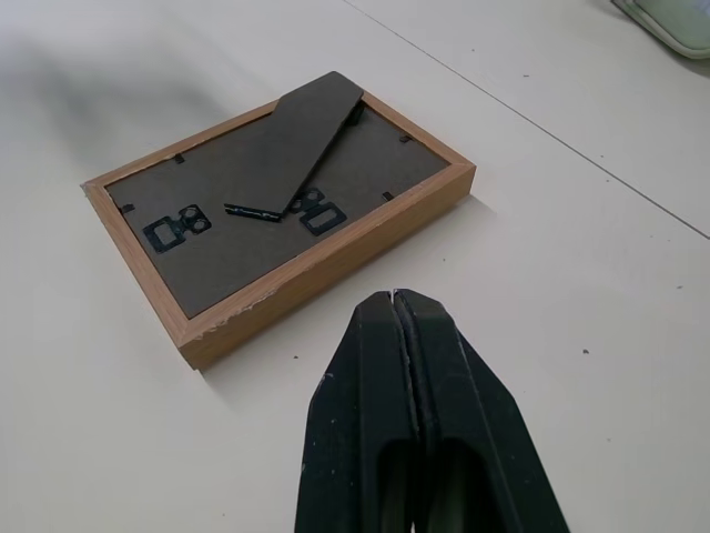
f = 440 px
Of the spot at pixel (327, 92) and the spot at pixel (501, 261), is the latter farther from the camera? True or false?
False

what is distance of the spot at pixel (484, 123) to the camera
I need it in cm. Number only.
29.0

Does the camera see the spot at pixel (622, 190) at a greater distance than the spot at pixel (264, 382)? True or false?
True

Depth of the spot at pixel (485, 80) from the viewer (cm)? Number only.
31.6

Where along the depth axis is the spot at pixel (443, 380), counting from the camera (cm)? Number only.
6.5

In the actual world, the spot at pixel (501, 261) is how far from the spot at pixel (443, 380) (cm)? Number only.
17.3

